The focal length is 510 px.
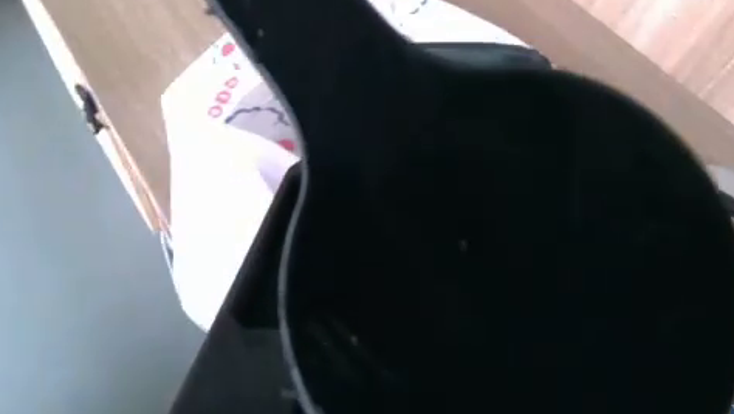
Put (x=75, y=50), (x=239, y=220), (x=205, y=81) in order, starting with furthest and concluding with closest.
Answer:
1. (x=75, y=50)
2. (x=205, y=81)
3. (x=239, y=220)

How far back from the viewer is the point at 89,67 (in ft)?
1.398

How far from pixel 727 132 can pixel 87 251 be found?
113.1 centimetres

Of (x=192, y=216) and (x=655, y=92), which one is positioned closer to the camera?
(x=192, y=216)

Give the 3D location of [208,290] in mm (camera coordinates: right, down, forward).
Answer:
(-96, 50, 303)

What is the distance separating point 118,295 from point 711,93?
3.472ft

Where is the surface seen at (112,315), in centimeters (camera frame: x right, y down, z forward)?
(-52.0, 22.1, 102.0)

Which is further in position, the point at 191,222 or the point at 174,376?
the point at 174,376

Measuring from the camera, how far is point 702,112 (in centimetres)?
48.0

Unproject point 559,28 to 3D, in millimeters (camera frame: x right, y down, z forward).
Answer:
(213, -197, 556)

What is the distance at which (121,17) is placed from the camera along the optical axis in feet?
1.525

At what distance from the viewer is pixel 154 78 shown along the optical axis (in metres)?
0.429

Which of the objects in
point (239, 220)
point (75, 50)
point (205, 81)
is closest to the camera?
point (239, 220)

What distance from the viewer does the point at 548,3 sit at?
558 mm

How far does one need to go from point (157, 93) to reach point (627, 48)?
1.494ft

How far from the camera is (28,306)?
3.258 ft

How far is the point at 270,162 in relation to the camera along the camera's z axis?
319 millimetres

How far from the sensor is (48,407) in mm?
920

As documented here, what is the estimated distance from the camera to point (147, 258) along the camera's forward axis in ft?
3.603

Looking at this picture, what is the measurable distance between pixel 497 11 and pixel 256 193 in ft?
1.349

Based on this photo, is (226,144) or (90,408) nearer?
(226,144)

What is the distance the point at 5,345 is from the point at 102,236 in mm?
274

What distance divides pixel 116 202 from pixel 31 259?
208 mm
